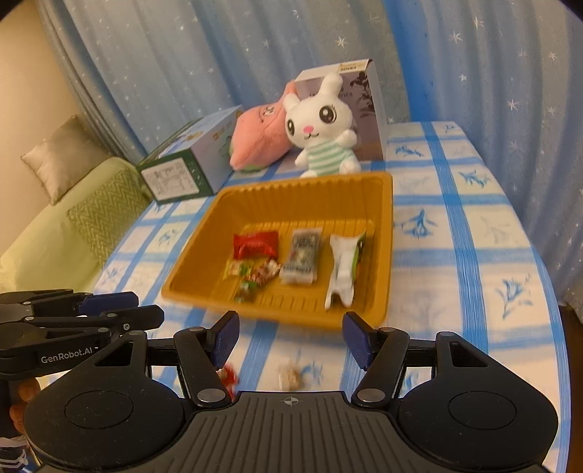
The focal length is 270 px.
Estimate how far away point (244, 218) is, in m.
0.450
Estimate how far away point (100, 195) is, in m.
1.079
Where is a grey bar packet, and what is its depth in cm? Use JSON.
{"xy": [302, 256], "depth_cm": 34.3}
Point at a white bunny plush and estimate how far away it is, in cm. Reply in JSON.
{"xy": [324, 127], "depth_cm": 39.2}
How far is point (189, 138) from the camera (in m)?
0.561
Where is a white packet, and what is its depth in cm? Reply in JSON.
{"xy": [342, 271], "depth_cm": 30.9}
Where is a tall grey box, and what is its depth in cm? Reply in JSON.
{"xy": [364, 105], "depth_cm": 41.1}
